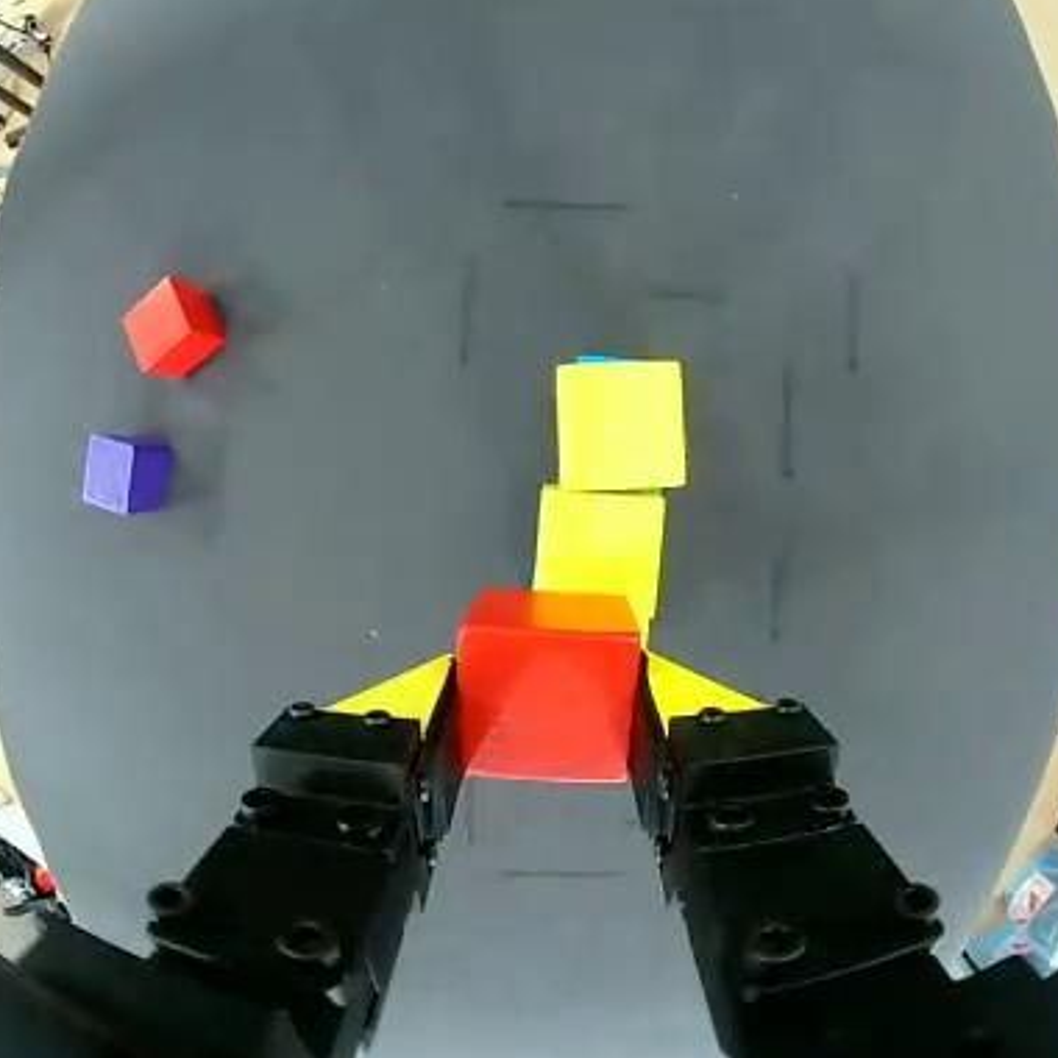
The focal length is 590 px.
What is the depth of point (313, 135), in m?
0.226
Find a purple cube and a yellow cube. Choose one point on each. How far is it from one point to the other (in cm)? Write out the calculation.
Purple cube: at (123, 466), depth ≈ 19.4 cm
Yellow cube: at (619, 410), depth ≈ 13.9 cm
Difference across the image ≈ 19.7 cm
Depth difference = 19.4 − 13.9 = 5.5 cm
Distance = √(difference across the image² + depth difference²) = √(19.7² + 5.5²) = 20.5 cm
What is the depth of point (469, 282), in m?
0.227
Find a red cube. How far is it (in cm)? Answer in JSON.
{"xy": [174, 321], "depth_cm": 19.6}
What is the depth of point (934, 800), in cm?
22.8
